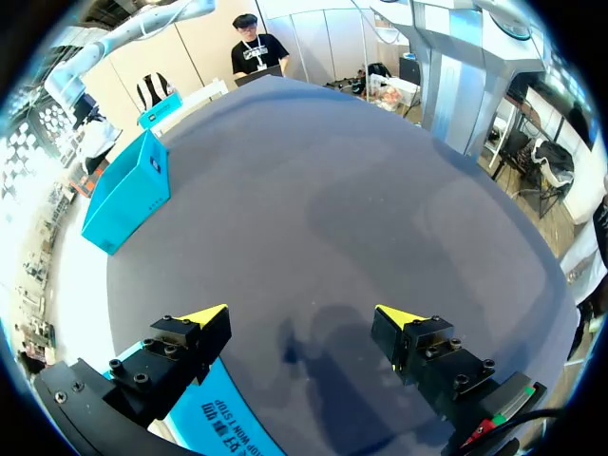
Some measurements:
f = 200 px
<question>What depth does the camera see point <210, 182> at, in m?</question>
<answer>It's about 0.442 m away.</answer>
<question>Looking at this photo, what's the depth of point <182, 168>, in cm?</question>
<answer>Around 51.8 cm.</answer>
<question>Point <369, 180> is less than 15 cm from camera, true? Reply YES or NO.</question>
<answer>NO.</answer>
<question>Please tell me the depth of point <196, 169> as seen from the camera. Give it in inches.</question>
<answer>Around 19.3 in.</answer>
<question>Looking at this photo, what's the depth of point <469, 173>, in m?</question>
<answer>That's 0.313 m.</answer>
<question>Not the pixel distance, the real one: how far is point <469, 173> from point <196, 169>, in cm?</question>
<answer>69.1 cm</answer>
